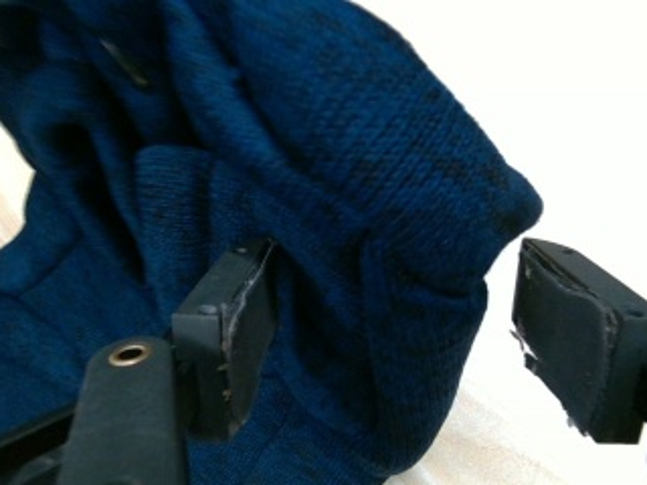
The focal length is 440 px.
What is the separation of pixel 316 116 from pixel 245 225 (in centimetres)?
3.4

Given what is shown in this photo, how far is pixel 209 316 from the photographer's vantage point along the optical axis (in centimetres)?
6.8

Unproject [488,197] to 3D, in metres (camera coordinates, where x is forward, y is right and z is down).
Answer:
(0.094, 0.036, -0.010)

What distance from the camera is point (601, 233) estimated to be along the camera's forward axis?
204 millimetres

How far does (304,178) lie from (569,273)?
59 millimetres

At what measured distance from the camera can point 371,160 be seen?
9.0 centimetres

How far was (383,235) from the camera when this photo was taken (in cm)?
9.8

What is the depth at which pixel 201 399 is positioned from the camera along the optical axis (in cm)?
7.0

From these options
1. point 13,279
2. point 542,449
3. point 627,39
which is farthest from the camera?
point 627,39

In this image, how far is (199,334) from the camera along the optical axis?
0.07m

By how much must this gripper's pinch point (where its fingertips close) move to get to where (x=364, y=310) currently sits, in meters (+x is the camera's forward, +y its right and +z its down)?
(0.000, -0.007, 0.009)

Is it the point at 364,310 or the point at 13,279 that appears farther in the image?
the point at 13,279

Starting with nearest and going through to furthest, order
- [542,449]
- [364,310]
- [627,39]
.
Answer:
[364,310] → [542,449] → [627,39]

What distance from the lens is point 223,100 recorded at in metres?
0.10

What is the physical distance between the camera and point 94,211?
15.6 cm

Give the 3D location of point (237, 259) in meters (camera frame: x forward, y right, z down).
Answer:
(0.087, -0.016, 0.003)

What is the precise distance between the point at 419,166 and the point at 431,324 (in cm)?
4.1

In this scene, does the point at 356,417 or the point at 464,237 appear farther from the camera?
the point at 356,417

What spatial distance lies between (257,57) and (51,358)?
18.1cm

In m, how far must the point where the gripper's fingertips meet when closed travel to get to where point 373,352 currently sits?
0.02

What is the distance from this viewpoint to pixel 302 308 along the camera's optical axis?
0.385 ft

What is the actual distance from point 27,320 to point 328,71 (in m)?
0.19

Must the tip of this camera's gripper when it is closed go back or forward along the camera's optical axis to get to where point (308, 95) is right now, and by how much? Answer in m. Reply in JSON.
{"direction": "back", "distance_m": 0.022}

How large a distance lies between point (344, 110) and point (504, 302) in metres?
0.15

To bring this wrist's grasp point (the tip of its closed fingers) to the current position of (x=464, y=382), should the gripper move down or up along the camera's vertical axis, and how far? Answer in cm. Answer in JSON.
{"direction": "down", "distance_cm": 5.2}

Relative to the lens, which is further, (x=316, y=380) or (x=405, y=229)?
(x=316, y=380)

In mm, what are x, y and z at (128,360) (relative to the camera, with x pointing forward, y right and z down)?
(65, -28, 17)
